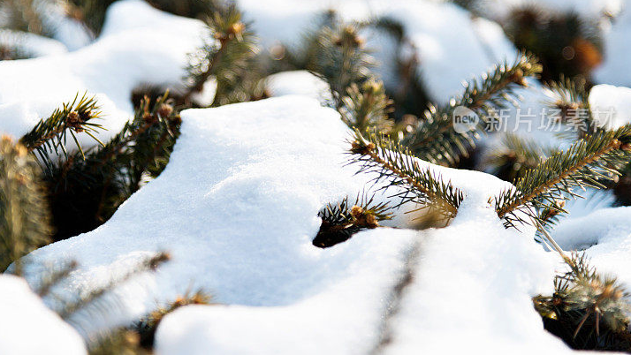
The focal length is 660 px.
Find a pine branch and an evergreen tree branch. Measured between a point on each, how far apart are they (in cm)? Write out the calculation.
Pine branch: pixel (112, 169), depth: about 63.3 cm
Evergreen tree branch: pixel (474, 99), depth: about 65.1 cm
Offset across the image: about 35.8 cm
Depth offset = 65.1 - 63.3 = 1.8 cm
Straight-line distance = sqrt(offset across the image^2 + depth offset^2) = sqrt(35.8^2 + 1.8^2) = 35.8 cm
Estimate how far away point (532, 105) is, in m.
0.775
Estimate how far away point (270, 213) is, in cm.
55.4
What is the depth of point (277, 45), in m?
0.889
